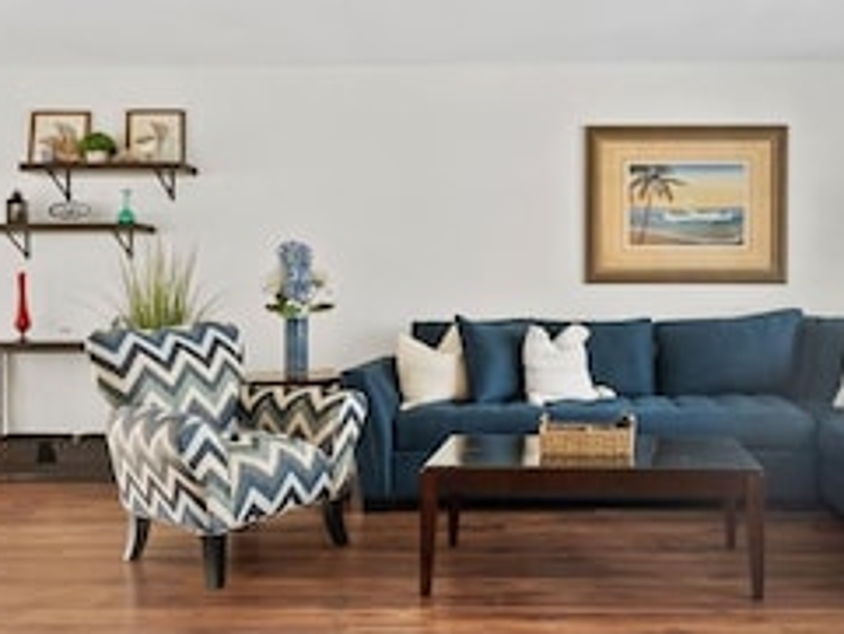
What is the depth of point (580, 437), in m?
3.648
